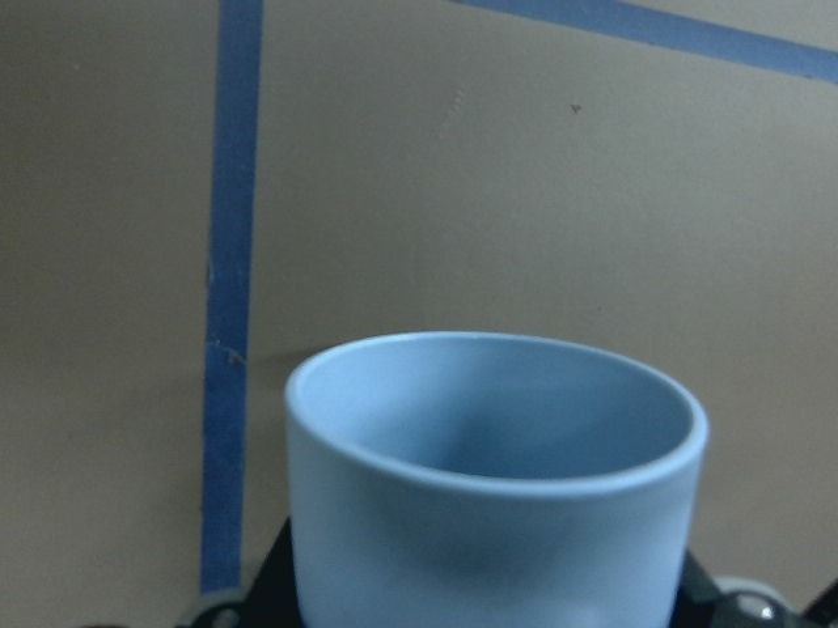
[request] What's the hand-relative offset to the cup near 525,465?
[reply] 1.7 centimetres to the right, 1.6 centimetres up and 0.9 centimetres forward.
